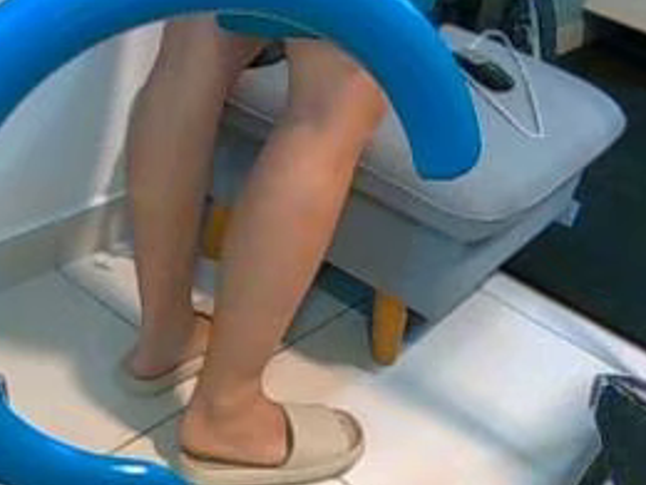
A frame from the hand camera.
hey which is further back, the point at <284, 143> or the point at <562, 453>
point at <562, 453>
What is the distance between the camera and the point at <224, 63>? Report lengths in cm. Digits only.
106.1
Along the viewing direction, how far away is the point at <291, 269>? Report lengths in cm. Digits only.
102.3
